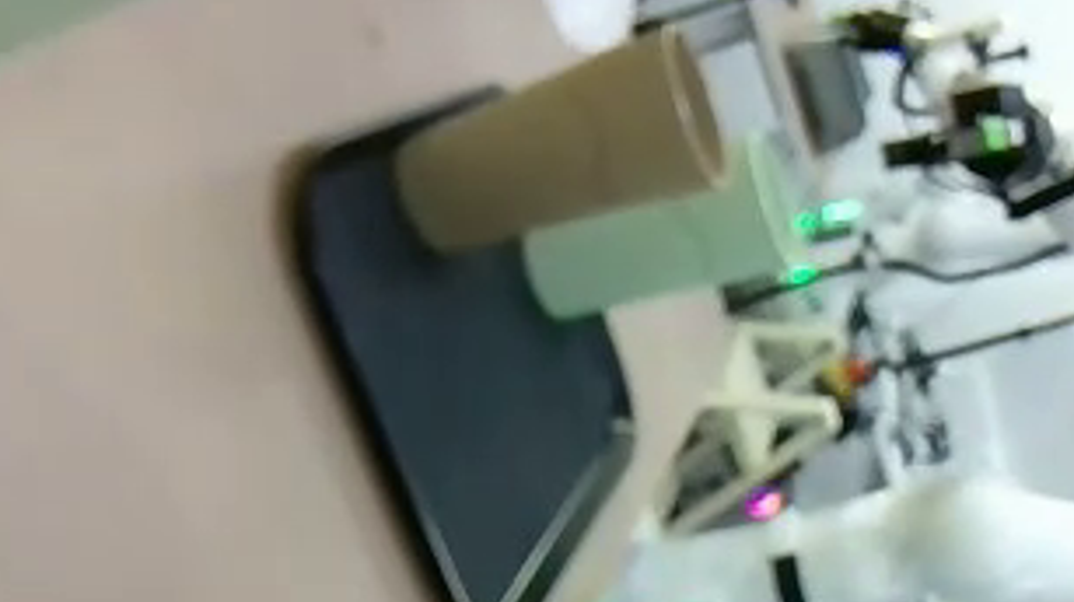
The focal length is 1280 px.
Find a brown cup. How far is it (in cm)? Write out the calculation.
Pixel: (613, 131)
Opposite edges: (534, 86), (577, 215)
Span in the image = sqrt((577 - 534)**2 + (215 - 86)**2) = 136 px
Physical span ~ 6.8 cm
Depth = focal length * physical span / span in the image = 1280 * 6.8 / 136 = 64.0 cm
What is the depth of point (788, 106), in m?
2.31
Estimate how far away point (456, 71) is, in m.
0.77
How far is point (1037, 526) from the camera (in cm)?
106.1
